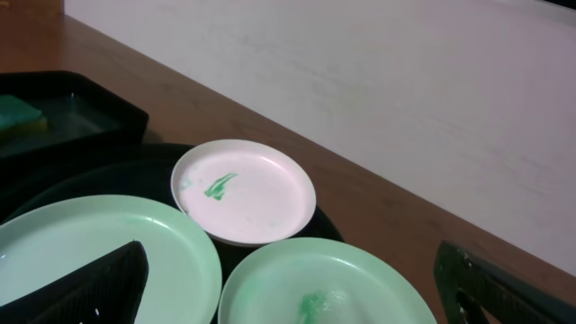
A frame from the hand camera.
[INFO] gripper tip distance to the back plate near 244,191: 11.6 in.
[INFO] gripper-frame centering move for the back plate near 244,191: 2.2 in to the left and 4.9 in down.
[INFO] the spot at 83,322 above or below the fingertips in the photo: Below.
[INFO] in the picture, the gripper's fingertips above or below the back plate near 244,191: Below.
